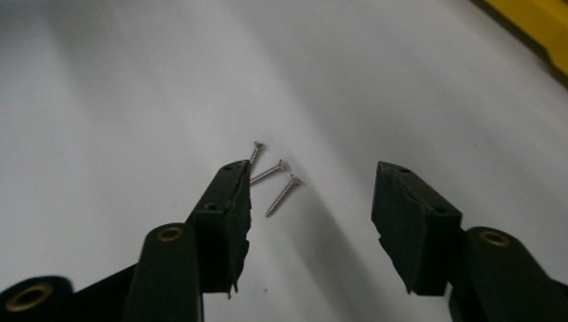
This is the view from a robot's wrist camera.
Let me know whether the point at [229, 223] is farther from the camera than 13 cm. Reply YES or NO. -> NO
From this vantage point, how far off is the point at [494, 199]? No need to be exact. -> about 14 cm
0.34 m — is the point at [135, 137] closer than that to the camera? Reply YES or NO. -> YES
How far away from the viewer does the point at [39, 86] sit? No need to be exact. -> about 20 cm
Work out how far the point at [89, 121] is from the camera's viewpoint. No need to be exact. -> about 19 cm
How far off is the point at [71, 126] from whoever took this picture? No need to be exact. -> about 19 cm
